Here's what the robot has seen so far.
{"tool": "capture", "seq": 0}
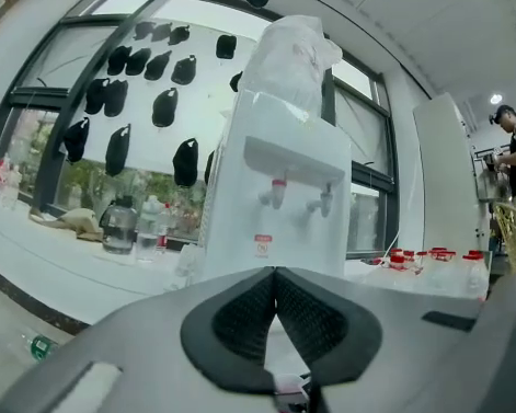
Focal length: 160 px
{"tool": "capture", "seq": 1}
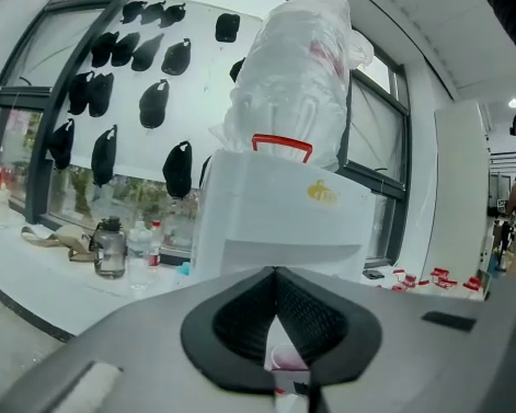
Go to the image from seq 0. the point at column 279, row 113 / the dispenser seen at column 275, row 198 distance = 162 mm
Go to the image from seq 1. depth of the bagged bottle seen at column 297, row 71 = 225 mm
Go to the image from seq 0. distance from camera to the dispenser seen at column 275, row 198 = 264 mm
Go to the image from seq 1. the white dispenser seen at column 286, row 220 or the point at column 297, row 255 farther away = The point at column 297, row 255
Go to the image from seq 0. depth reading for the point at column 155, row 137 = 799 mm
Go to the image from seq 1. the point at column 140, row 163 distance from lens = 707 mm
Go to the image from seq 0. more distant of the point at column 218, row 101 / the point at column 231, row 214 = The point at column 218, row 101
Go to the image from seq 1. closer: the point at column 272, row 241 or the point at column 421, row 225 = The point at column 272, row 241
